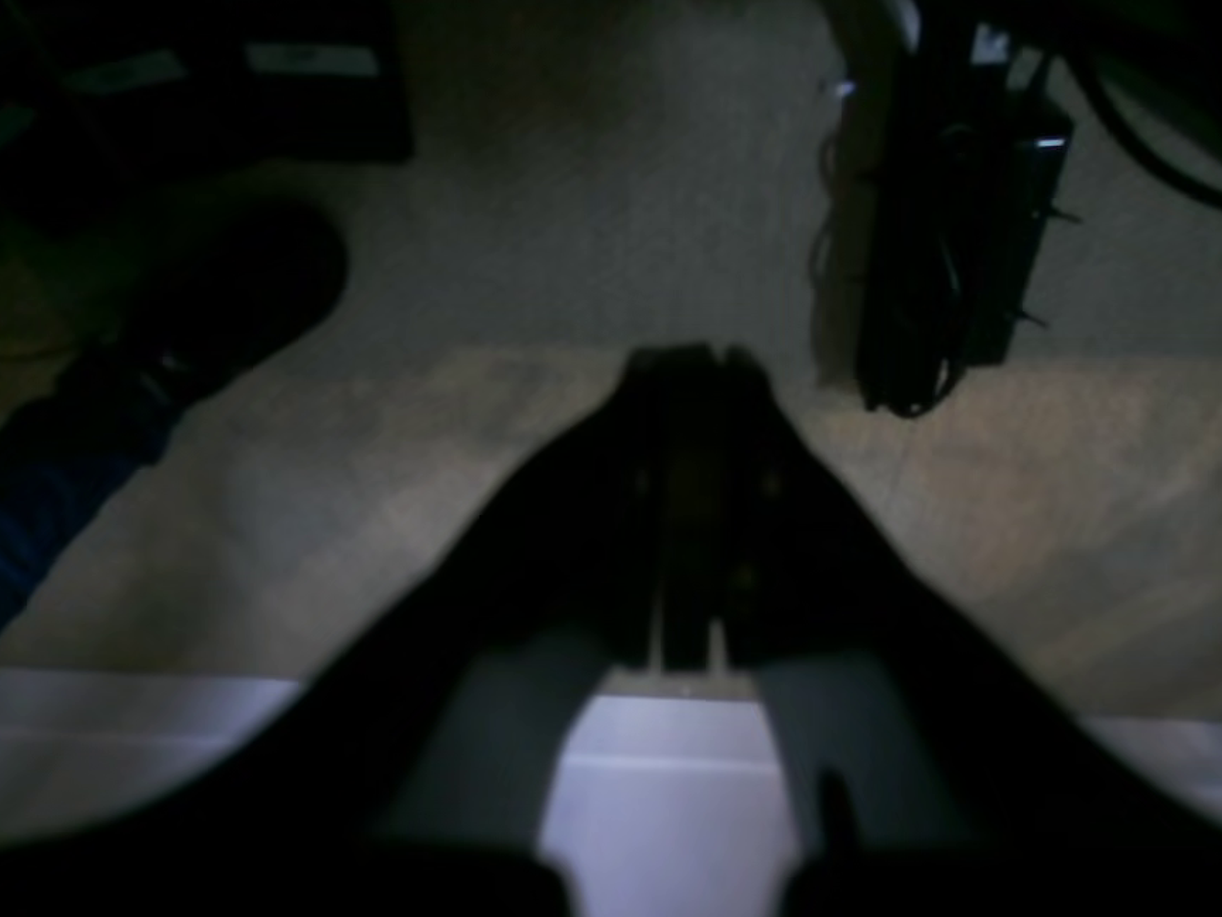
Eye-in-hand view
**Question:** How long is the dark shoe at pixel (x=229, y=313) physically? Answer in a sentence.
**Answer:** My estimate is 229mm.

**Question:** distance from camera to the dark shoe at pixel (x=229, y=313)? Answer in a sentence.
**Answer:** The depth is 743mm.

